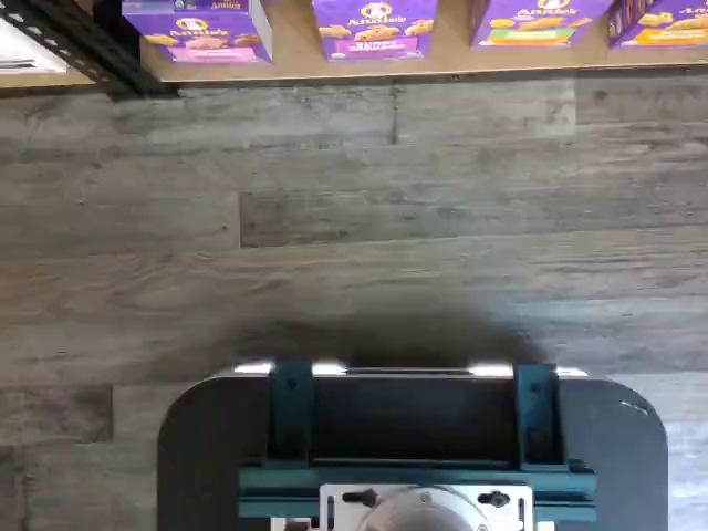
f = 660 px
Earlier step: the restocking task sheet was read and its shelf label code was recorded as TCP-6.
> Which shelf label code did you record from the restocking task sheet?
TCP-6
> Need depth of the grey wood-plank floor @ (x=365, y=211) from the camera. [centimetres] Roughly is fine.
99
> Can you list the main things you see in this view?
Annie's boxes, shelf, wood-plank floor, gripper or robot parts
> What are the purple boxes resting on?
A light brown shelf
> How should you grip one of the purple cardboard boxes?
Gently by its sides, without crushing it
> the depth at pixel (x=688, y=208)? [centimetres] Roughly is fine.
98
